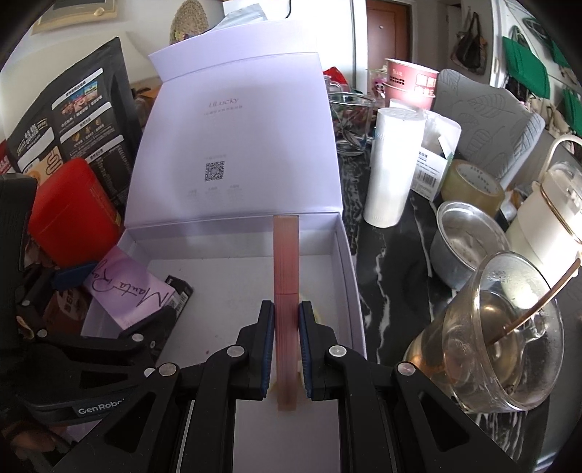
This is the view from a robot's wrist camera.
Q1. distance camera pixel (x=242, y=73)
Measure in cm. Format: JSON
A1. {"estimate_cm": 20.6}

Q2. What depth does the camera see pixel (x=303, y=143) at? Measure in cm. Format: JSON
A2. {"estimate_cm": 18.5}

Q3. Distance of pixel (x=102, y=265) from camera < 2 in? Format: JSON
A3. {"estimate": false}

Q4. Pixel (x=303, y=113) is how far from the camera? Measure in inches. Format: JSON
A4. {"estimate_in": 7.5}

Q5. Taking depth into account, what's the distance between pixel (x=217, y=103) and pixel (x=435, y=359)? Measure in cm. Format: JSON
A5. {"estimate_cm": 29.2}

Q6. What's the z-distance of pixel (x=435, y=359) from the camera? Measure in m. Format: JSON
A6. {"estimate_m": 0.091}

